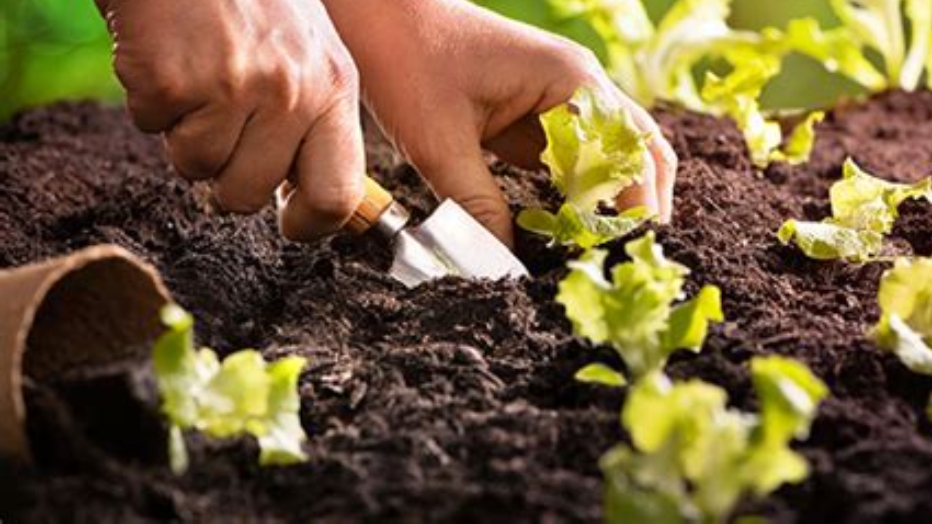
Q1. i wonder if the garden trowel at pixel (433, 240) is wider than 0.03 m
Reply YES or NO.
A1. YES

